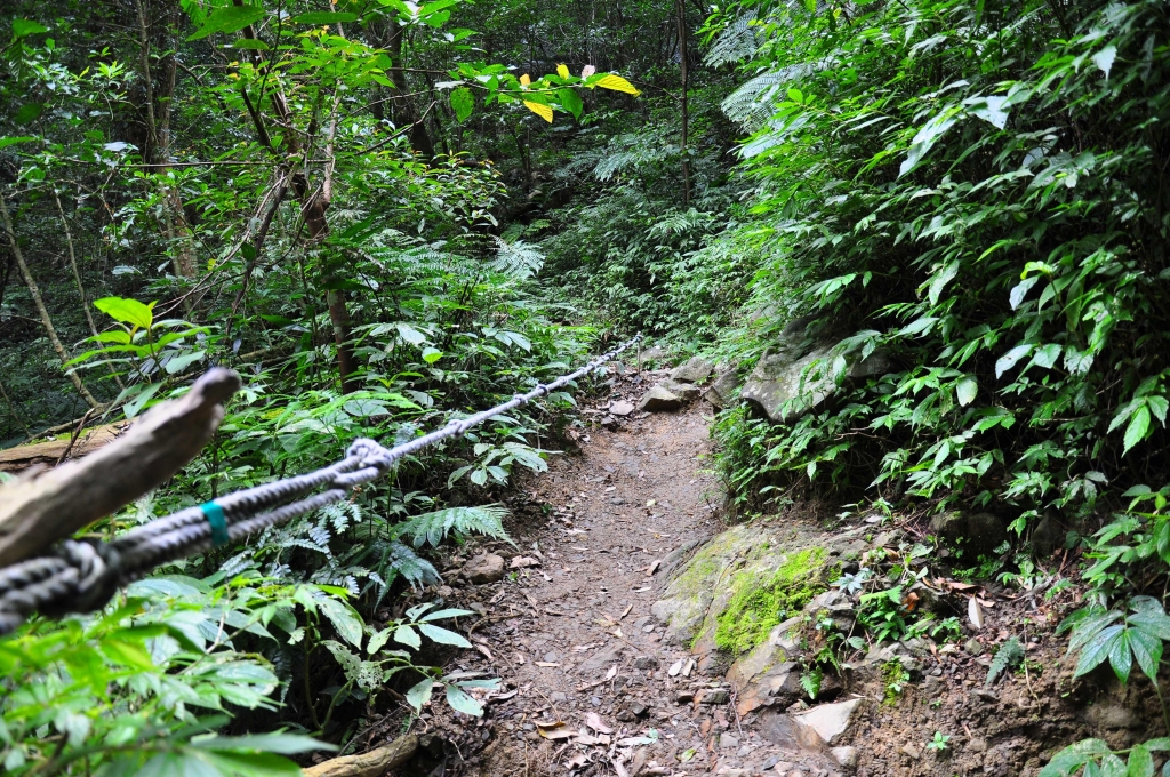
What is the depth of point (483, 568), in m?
3.672
